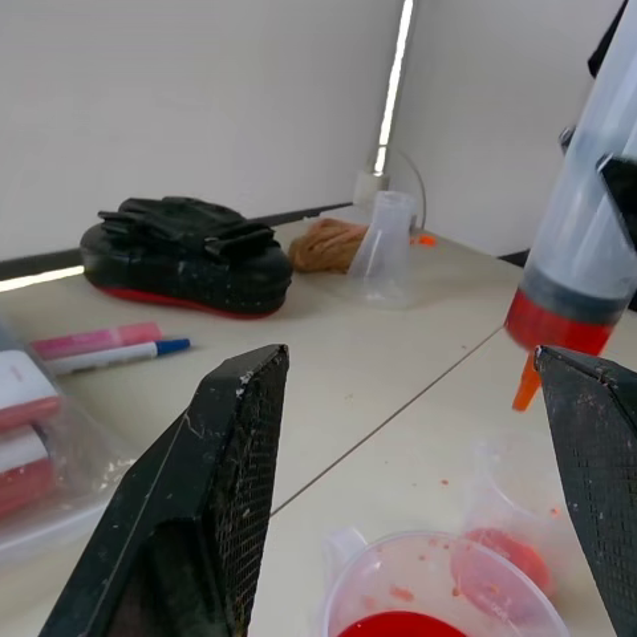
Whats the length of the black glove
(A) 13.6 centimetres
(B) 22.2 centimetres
B

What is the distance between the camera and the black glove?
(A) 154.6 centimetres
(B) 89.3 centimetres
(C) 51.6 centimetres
C

